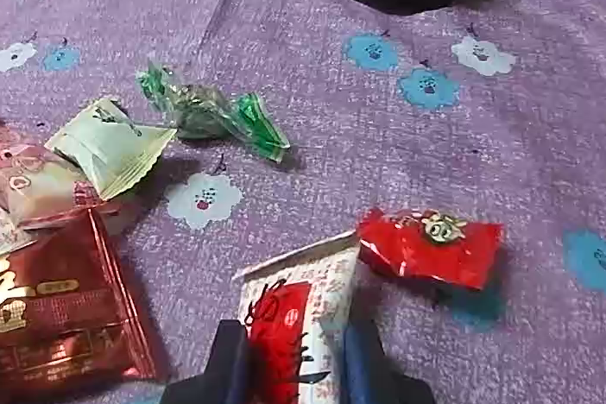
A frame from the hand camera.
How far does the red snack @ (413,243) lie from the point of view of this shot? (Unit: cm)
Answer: ~14.0cm
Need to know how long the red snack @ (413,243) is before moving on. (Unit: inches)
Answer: ~1.5in
